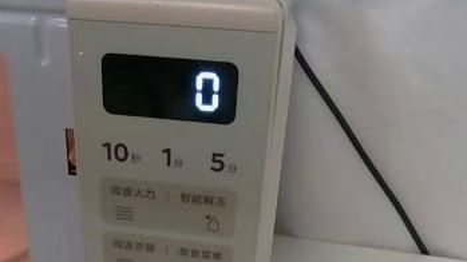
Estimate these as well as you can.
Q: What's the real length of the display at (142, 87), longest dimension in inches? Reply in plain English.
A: It's about 2.1 in long.
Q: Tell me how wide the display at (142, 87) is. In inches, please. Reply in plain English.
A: It measures about 0.9 in.
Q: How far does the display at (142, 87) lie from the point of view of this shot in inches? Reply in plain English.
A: The camera is 8.2 in from the display at (142, 87).
